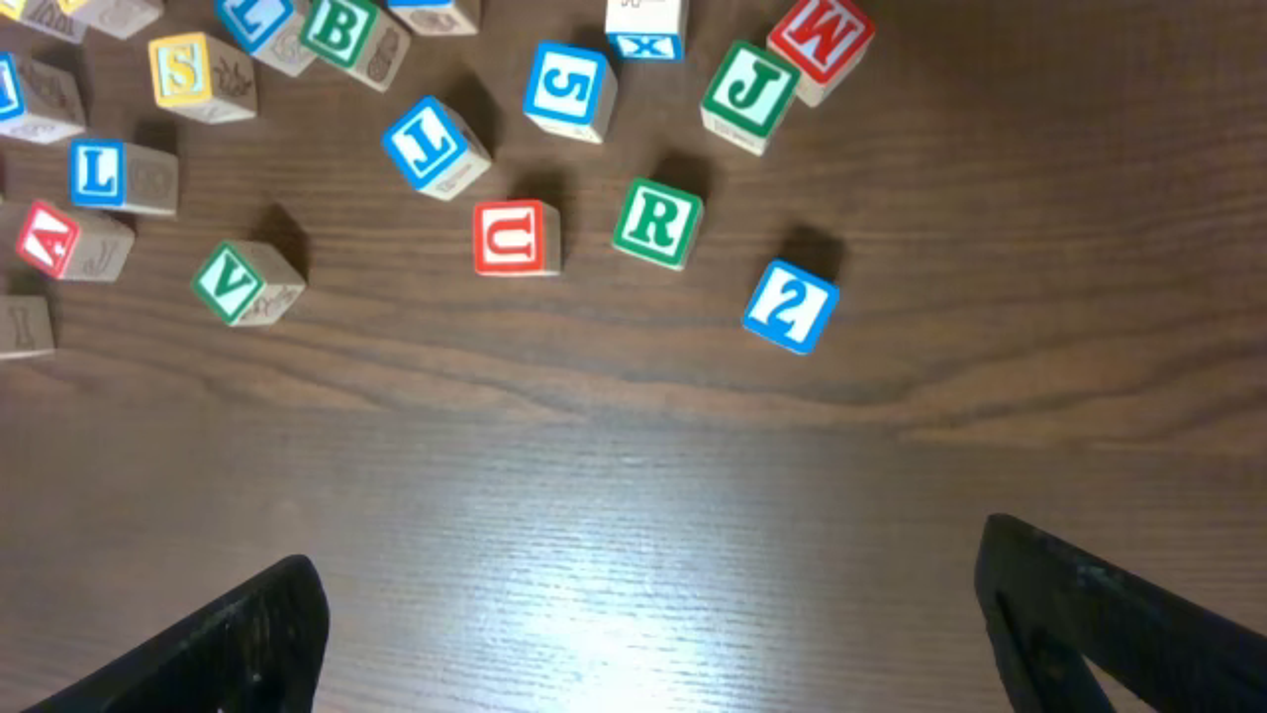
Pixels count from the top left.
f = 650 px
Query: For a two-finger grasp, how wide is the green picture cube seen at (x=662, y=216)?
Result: 30 millimeters
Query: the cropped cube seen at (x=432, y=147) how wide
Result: 34 millimeters
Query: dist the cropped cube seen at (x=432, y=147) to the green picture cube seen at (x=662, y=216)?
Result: 103 millimeters
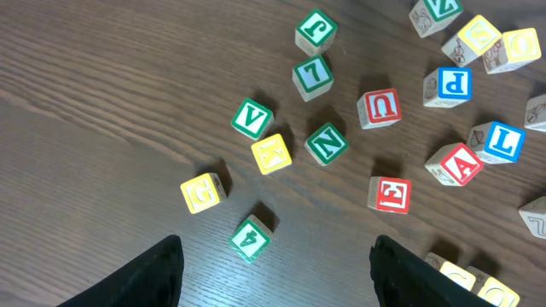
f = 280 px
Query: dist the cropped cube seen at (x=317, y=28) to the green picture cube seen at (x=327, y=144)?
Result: 113 millimeters
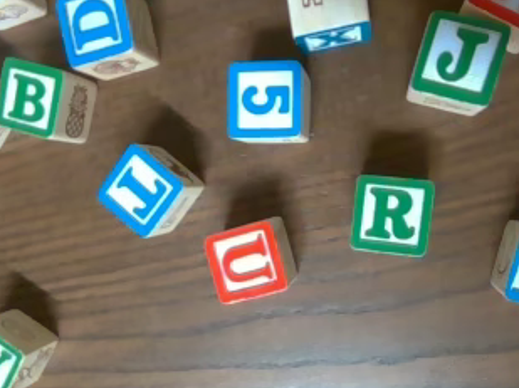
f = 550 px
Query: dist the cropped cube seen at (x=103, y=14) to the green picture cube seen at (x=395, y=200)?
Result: 143 millimeters
